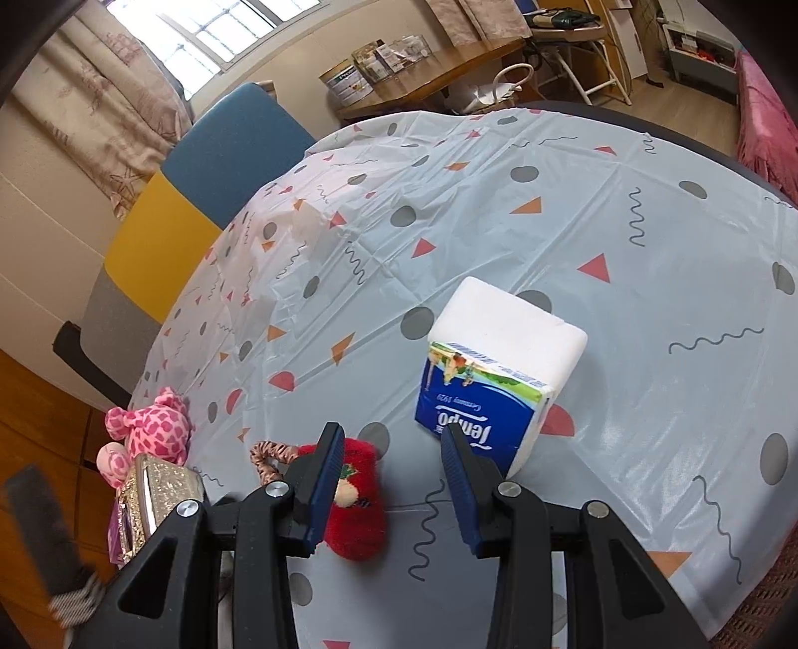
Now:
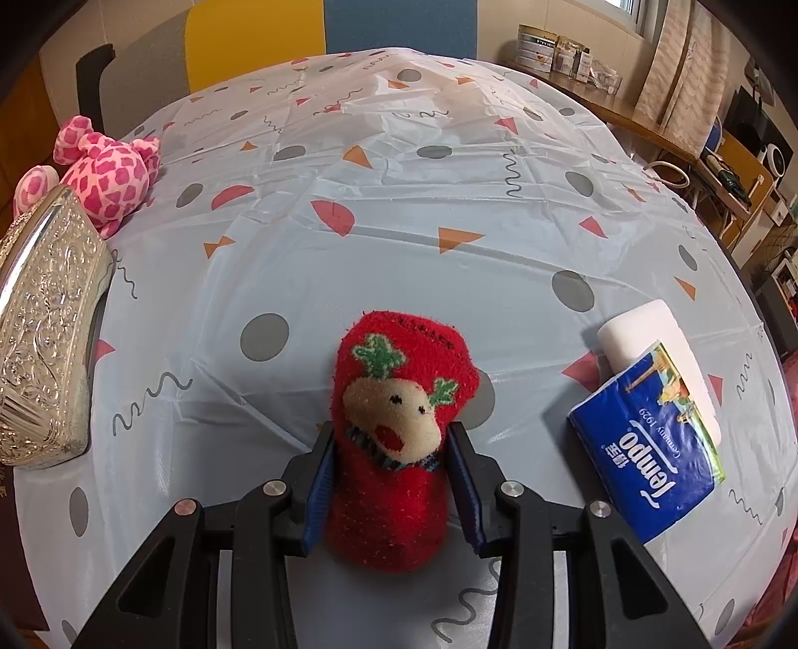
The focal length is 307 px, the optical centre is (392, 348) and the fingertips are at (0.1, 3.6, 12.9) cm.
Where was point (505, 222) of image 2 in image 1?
[364, 307]
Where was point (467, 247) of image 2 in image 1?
[348, 350]
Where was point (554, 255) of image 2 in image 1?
[399, 306]
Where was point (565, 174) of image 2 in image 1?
[390, 221]
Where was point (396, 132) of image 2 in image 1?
[284, 292]
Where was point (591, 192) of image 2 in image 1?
[414, 214]
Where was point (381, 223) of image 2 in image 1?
[305, 369]
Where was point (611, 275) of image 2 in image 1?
[443, 280]
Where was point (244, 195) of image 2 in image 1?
[239, 396]
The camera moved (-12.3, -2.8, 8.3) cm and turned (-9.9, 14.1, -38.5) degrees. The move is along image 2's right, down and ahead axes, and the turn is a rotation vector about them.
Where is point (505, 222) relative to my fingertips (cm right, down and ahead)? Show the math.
In image 1: (364, 307)
Lens distortion: too large to triangulate
Depth by eye ≈ 18.5 cm
Right of the camera ≈ 7.7 cm
Down from the camera ≈ -8.6 cm
Offset = (right, down, depth) − fingertips = (7.7, -8.6, 18.5) − (0.1, 3.6, 12.9) = (7.6, -12.2, 5.6) cm
Would the fingertips close on that exact spot? no
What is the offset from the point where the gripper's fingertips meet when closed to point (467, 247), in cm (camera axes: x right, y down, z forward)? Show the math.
In image 1: (348, 350)
Lens distortion: small
With the camera's turn undone = (348, 350) rotated by (9.9, -14.1, 38.5) degrees = (298, 242)
Parallax in x = 298 − 467 = -169 px
Pixels from centre = 298 − 392 = -94 px
Depth = (focal length × move right − pixels from centre × move ahead) / parallax = (307 × (-12.3) − (-94) × 8.3) / (-169) = (-3776.1 − (-780.2)) / (-169) = -2995.9 / (-169) = 17.7 cm
Right of the camera ≈ 4.6 cm
Down from the camera ≈ -6.2 cm
Offset = (right, down, depth) − fingertips = (4.6, -6.2, 17.7) − (0.1, 3.6, 12.9) = (4.5, -9.8, 4.8) cm
Would the fingertips close on that exact spot? no
